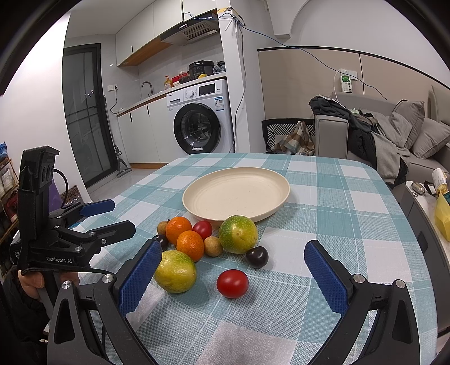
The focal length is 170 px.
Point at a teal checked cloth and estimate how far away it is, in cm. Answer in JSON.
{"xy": [339, 203], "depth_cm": 27.3}
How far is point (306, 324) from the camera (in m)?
0.117
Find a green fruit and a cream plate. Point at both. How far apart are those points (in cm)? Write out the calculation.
Green fruit: at (238, 233), depth ≈ 18.4 cm
Cream plate: at (253, 193), depth ≈ 33.6 cm
Difference across the image ≈ 5.6 cm
Depth difference = 33.6 - 18.4 = 15.2 cm
Distance = √(difference across the image² + depth difference²) = √(5.6² + 15.2²) = 16.2 cm
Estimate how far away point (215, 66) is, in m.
1.137
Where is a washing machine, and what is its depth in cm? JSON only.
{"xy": [199, 109], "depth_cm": 125.4}
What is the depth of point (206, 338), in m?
0.118
